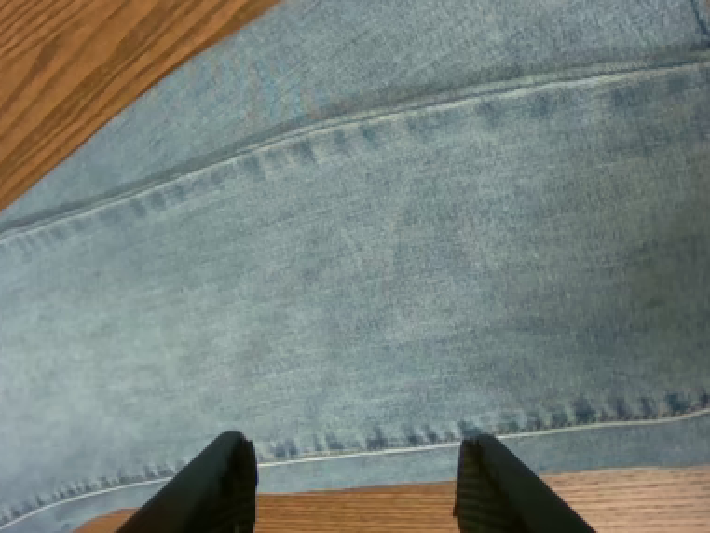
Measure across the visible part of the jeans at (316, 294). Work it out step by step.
Actual span ≈ 21.7 cm
Edge pixels: (281, 5), (340, 488)
Apparent span = √((340 − 281)² + (488 − 5)²) = 487 px
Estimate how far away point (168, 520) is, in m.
0.064
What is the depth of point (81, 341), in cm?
34.8
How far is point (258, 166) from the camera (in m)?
0.255
